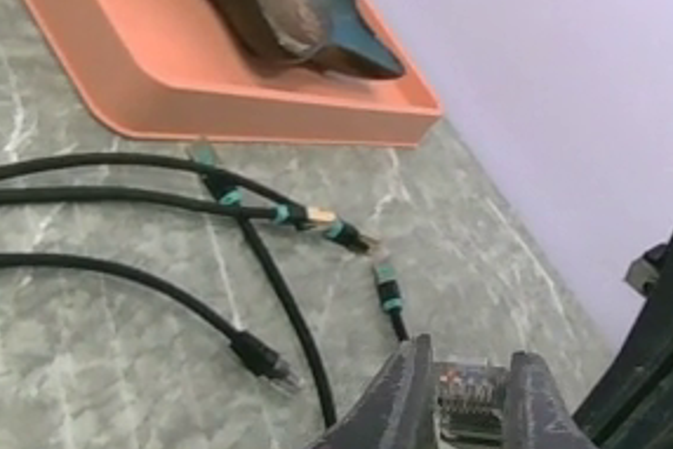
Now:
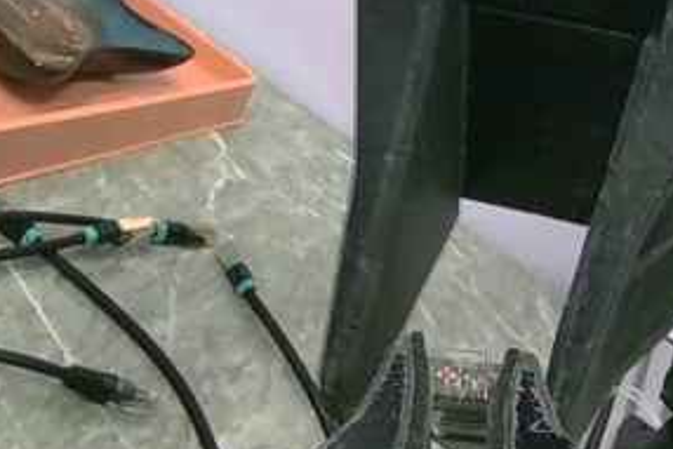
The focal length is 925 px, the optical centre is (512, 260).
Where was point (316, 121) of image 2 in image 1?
[475, 165]
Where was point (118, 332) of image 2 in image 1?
[281, 311]
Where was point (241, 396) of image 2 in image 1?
hidden
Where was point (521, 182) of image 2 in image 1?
moved
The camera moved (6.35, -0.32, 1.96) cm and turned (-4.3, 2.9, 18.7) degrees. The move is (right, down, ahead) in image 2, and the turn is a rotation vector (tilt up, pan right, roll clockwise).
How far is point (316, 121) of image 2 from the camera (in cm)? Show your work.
In image 1: (475, 165)
Lens distortion: small
Corrected for the turn = (475, 165) rotated by (4.3, -2.9, -18.7) degrees = (388, 120)
Disparity in x = 388 - 316 = 72 px
Pixels from centre = 388 - 512 = -124 px
Depth = (focal length · move right - pixels from centre · move ahead) / disparity = (925 · 6.35 - (-124) · 1.96) / 72 = (5873.75 - (-243.04)) / 72 = 6116.79 / 72 = 85.0 cm
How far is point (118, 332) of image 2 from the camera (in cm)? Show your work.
In image 1: (281, 311)
Lens distortion: small
Corrected for the turn = (281, 311) rotated by (4.3, -2.9, -18.7) degrees = (250, 323)
Disparity in x = 250 - 118 = 132 px
Pixels from centre = 250 - 512 = -262 px
Depth = (focal length · move right - pixels from centre · move ahead) / disparity = (925 · 6.35 - (-262) · 1.96) / 132 = (5873.75 - (-513.52)) / 132 = 6387.27 / 132 = 48.4 cm
